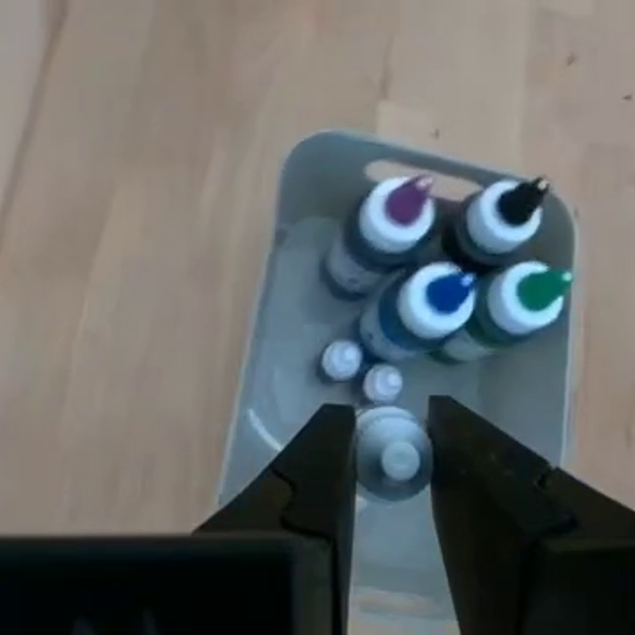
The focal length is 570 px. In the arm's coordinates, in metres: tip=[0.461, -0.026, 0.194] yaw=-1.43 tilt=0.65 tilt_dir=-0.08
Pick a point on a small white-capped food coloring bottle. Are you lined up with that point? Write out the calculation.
Small white-capped food coloring bottle: pixel (388, 443)
Spot straight below the gripper: (389, 418)
Error right in the picture ≈ -0.004 m
Error up in the picture ≈ -0.006 m
Picture right, in the arm's axes = (cos(yaw), sin(yaw)) = (cos(-1.43), sin(-1.43)) = (0.140, -0.990)
Picture up, in the arm's axes = (-sin(yaw), cos(yaw)) = (0.990, 0.140)
Move = error right × picture right + error up × picture up = -0.004 × (0.140, -0.990) + (-0.006) × (0.990, 0.140) = (-0.006, 0.003) m
Goal = tip + move = (0.461, -0.026) + (-0.006, 0.003) = (0.455, -0.023) m
Length of the move = √((-0.006)² + 0.003²) = 0.007 m
Lined up (within 0.02 m)? 0.007 < 0.02, so yes
